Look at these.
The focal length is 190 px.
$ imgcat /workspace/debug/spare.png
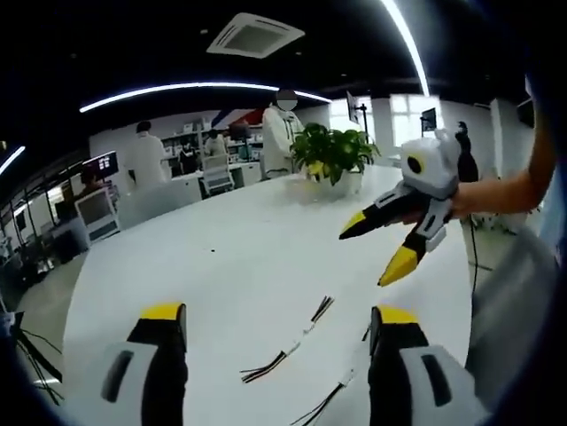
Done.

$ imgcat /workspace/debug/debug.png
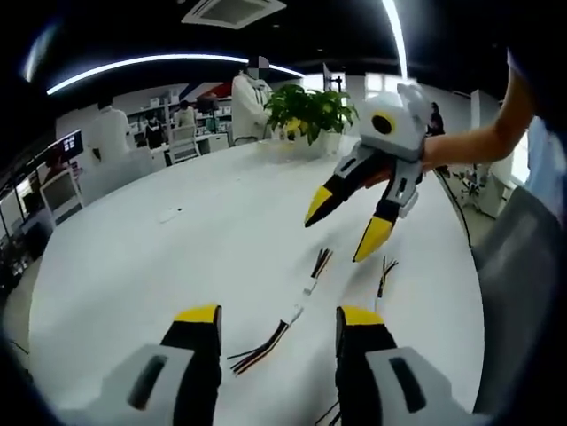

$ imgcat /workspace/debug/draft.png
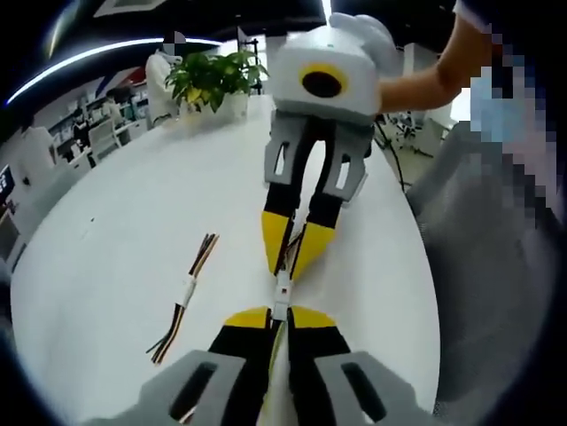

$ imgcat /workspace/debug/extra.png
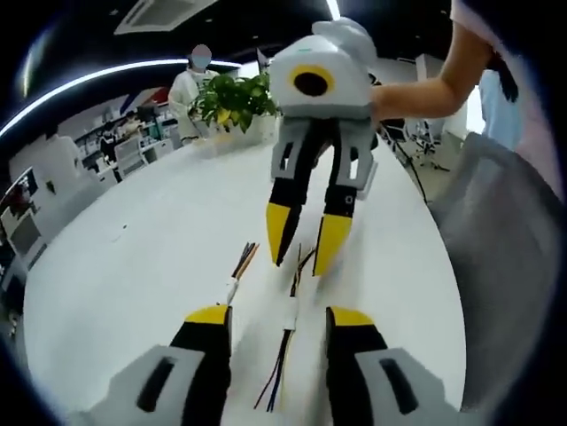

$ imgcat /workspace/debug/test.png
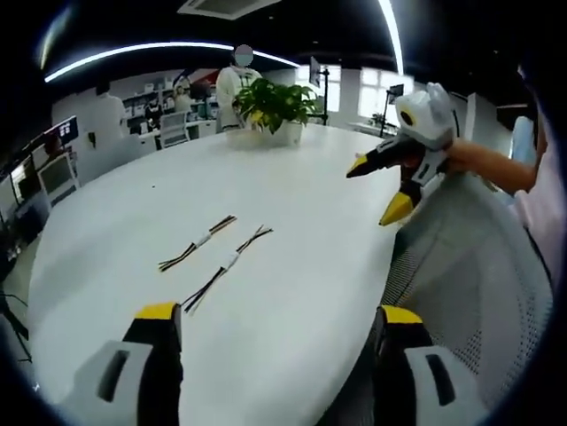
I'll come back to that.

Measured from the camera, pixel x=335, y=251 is 10.4 inches away.
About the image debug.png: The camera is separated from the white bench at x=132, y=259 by 9.3 inches.
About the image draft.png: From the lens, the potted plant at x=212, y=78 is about 18.4 inches away.
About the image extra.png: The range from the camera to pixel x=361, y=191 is 5.0 inches.
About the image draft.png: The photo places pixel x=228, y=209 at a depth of 9.9 inches.
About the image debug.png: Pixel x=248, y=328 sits 6.2 inches from the camera.
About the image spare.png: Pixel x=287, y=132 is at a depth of 64.3 inches.
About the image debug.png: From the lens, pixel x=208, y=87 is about 171.0 inches away.
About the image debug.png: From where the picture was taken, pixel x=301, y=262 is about 9.2 inches away.
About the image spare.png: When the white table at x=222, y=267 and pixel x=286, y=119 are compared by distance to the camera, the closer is the white table at x=222, y=267.
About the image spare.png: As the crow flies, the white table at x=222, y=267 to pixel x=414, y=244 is 14.7 inches.
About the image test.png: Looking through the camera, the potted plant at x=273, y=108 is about 26.4 inches away.
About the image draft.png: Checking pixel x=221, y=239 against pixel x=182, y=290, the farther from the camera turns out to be pixel x=221, y=239.
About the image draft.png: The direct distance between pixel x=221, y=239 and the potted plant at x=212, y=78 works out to 23.0 inches.
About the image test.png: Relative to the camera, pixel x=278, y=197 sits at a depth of 15.6 inches.
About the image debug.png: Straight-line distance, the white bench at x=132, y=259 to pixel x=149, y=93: 238.5 inches.
